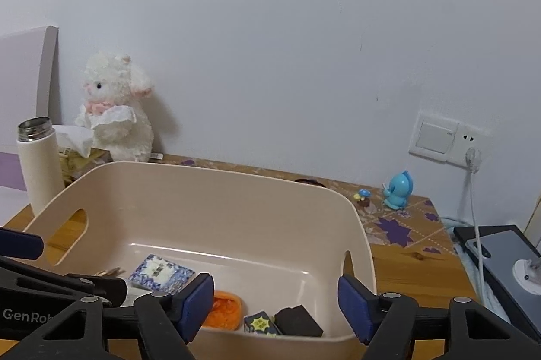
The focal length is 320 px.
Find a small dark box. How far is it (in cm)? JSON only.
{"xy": [295, 320], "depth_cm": 29.3}
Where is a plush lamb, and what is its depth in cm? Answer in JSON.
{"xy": [115, 85], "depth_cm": 47.8}
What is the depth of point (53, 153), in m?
0.37
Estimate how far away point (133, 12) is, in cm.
49.4
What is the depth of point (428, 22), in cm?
46.6
